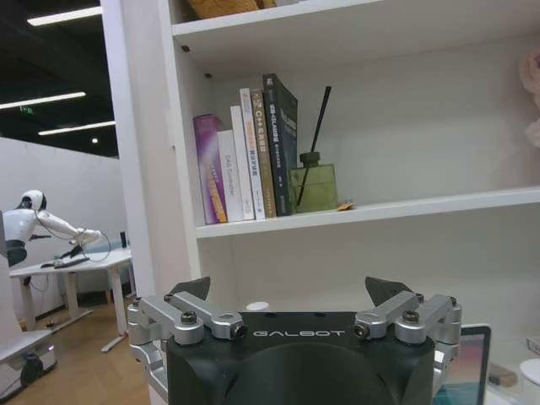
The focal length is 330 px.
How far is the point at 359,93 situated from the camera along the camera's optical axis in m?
0.759

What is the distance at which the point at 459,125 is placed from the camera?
738mm

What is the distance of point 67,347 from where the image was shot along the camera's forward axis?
2.981m

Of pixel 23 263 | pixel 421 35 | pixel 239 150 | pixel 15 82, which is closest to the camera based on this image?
pixel 239 150

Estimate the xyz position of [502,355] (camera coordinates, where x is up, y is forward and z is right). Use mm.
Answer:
(-309, 687, 481)

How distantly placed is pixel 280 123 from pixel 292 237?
0.292 metres

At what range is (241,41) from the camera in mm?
606

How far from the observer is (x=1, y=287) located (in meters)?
2.255

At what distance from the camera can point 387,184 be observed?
0.761 meters

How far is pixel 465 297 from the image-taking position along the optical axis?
0.752 metres

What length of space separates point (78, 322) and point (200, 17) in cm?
398.9

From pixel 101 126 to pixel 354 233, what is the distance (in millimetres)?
6579

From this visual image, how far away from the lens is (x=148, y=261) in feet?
2.733

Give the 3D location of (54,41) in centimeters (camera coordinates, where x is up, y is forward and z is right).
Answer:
(225.4, 447.2, -294.7)

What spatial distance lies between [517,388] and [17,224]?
3.035m

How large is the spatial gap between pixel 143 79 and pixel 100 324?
3421 millimetres

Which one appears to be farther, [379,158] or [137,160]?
[137,160]

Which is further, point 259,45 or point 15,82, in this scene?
point 15,82

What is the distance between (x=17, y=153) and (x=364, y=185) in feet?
14.331

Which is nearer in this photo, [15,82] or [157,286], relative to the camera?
[157,286]

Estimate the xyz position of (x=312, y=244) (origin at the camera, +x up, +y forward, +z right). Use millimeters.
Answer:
(-87, 786, 97)

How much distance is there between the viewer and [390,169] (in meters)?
0.759

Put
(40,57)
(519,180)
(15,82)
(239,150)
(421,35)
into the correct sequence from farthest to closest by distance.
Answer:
(15,82)
(40,57)
(519,180)
(421,35)
(239,150)
